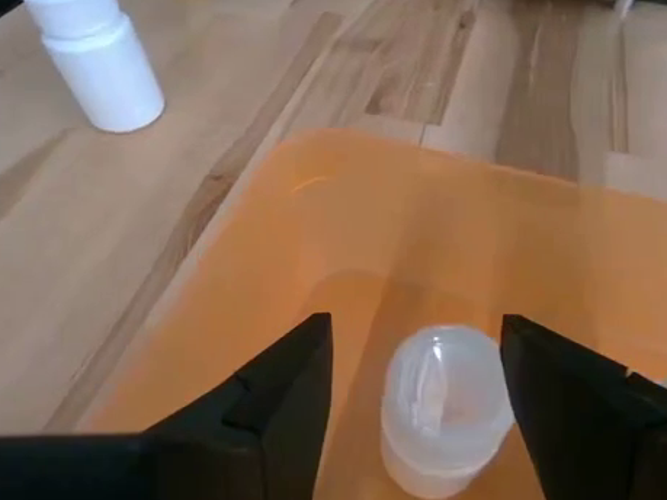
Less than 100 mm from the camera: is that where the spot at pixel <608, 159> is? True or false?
false

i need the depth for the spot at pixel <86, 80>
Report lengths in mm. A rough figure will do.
238

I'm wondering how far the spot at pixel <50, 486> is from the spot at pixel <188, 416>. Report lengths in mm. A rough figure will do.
26

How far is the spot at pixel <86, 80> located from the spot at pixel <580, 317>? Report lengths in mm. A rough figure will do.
250

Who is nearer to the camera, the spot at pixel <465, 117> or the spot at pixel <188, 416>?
spot at pixel <188, 416>

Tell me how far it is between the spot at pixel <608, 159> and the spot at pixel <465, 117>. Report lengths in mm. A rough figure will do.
79

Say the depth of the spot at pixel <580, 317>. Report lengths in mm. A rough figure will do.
177

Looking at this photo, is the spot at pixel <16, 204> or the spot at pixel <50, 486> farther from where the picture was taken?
spot at pixel <16, 204>

